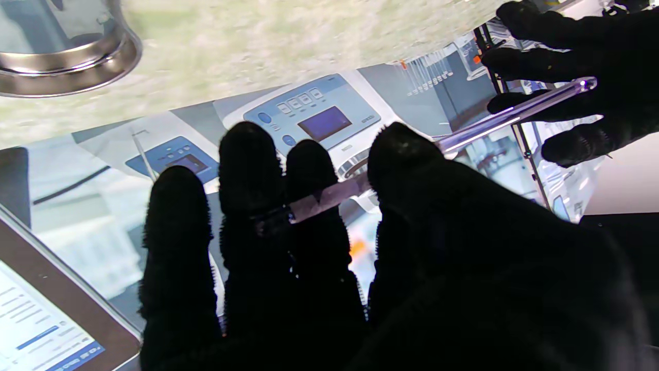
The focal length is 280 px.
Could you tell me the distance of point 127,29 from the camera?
8.42 inches

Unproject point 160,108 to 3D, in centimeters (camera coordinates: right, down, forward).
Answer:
(-26.0, -12.1, 43.6)

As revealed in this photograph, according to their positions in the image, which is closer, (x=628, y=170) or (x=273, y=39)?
(x=273, y=39)

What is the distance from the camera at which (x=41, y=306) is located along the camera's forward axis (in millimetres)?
390

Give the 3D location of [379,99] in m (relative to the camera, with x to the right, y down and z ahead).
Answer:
(0.152, -0.256, 0.825)

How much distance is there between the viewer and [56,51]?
0.226m

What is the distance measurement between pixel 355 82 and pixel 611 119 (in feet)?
2.168

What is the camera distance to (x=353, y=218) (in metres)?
0.671

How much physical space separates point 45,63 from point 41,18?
49 millimetres

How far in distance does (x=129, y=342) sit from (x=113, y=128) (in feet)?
1.126

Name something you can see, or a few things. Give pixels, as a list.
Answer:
- rod (483, 127)

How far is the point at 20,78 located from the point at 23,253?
304mm

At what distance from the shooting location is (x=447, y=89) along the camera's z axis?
1.046 m

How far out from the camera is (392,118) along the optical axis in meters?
0.836

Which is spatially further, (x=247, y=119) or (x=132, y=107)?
(x=247, y=119)

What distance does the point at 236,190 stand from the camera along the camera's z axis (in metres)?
0.096

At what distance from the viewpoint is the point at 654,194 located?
2.858 meters

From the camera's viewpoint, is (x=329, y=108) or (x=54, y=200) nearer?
(x=54, y=200)
